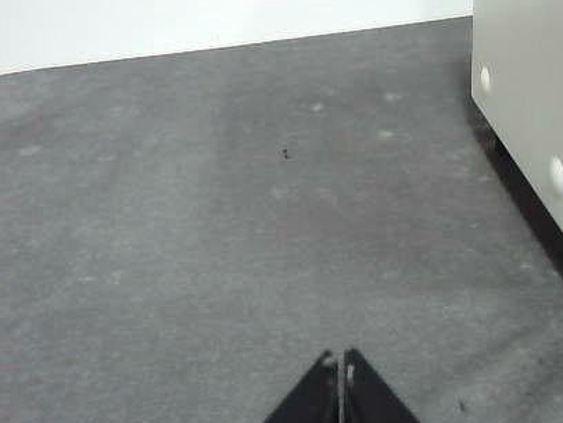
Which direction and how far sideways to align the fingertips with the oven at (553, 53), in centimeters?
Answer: Right 9.4 cm
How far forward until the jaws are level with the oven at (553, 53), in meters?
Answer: Approximately 0.174 m
